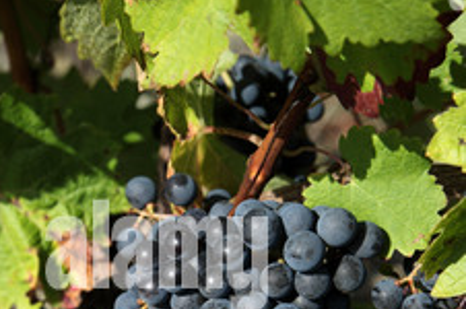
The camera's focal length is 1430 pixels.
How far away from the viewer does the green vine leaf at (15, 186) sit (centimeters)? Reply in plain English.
Estimated at 70.5 centimetres.
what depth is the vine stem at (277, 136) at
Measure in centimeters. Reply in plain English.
60.2 centimetres or so.
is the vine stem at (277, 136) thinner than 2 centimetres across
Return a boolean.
true
